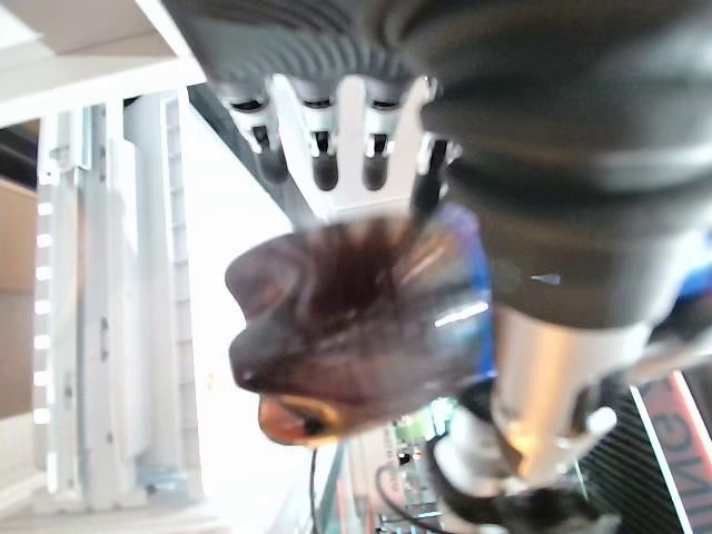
[request] Which object has the greater depth, the spot at pixel [362, 221] or the spot at pixel [486, 209]?
[reply] That's the spot at pixel [362, 221].
[request] What's the distance between the spot at pixel [368, 382] and the spot at pixel [486, 209]? [inches] No need to be exact.
[reply] Approximately 4 inches.
[request] Distance from the spot at pixel [450, 359] to the spot at pixel [522, 199]? [inches] No need to be exact.
[reply] approx 4 inches
[request] For this image, determine the depth of the spot at pixel [368, 382]. [inches] No need to be exact.
[reply] Estimated at 5 inches.
[request] Is the spot at pixel [581, 77] or the spot at pixel [450, 359] the nearer one?
[reply] The spot at pixel [581, 77] is closer to the camera.
[request] distance from camera to the spot at pixel [383, 136]? [inches] No need to be exact.
[reply] Close to 6 inches.
[request] Can you estimate how far the spot at pixel [581, 77] is from the spot at pixel [362, 221]? [inches] No need to be exact.
[reply] The distance is about 4 inches.
